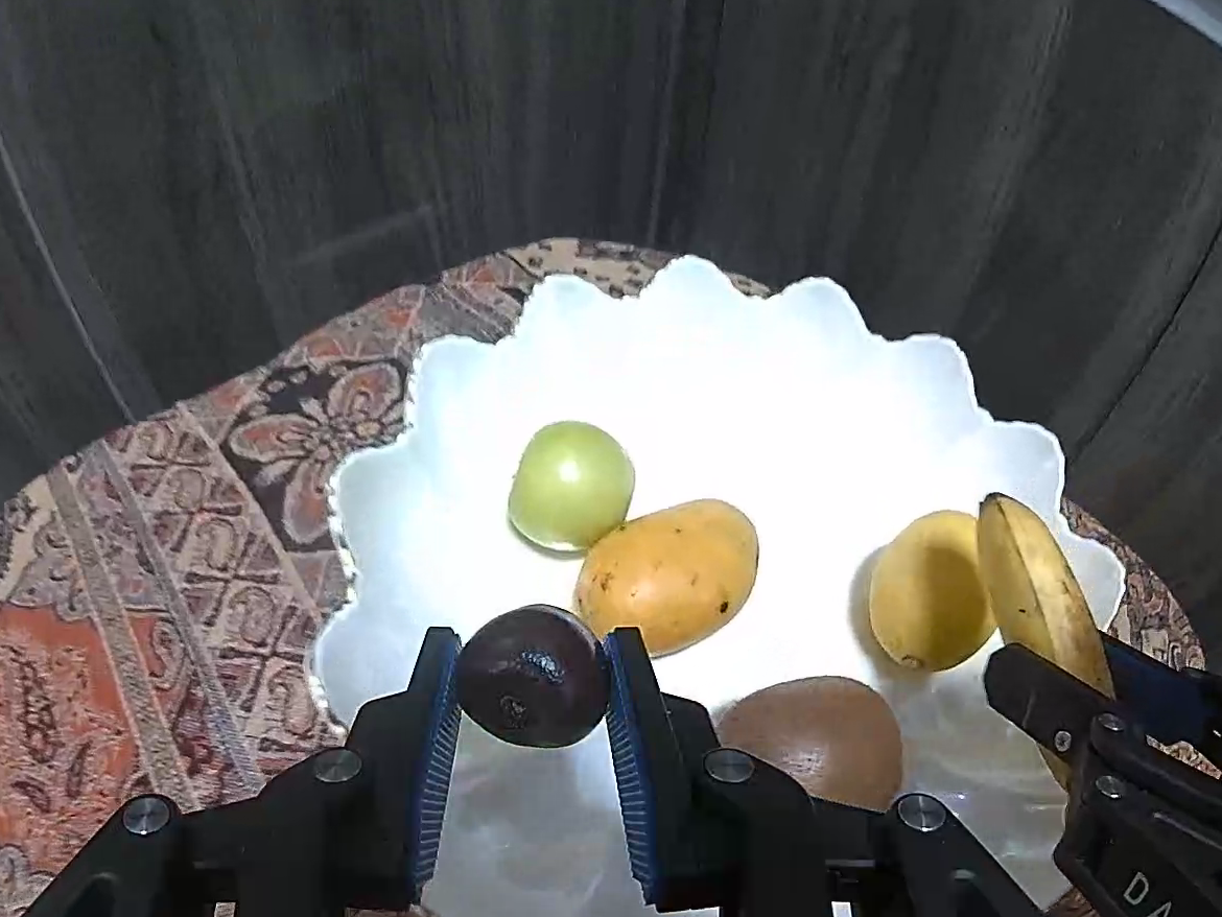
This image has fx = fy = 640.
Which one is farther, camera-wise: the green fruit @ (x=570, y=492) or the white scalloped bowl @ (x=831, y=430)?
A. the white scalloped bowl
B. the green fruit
A.
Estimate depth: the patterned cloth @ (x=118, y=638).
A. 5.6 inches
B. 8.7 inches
B.
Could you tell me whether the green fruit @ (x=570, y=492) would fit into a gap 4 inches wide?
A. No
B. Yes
B.
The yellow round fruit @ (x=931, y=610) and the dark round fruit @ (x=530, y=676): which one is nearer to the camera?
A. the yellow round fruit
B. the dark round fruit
B.
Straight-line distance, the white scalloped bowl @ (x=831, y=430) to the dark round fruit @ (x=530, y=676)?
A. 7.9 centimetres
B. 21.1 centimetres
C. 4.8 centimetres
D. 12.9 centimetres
B.
